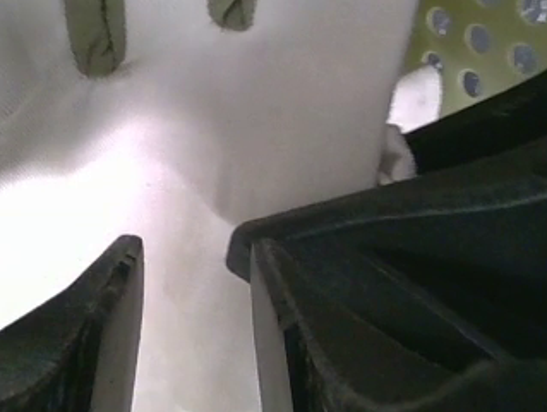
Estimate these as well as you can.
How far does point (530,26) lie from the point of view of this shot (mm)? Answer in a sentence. The camera depth at point (530,26) is 185 millimeters.
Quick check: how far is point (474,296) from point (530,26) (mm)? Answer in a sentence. Taking depth into account, point (474,296) and point (530,26) are 89 millimeters apart.
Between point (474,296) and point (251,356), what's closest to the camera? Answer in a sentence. From the camera's viewpoint, the closer of point (474,296) and point (251,356) is point (474,296).
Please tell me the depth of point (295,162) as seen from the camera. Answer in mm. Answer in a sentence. From where the picture was taken, point (295,162) is about 164 millimeters away.
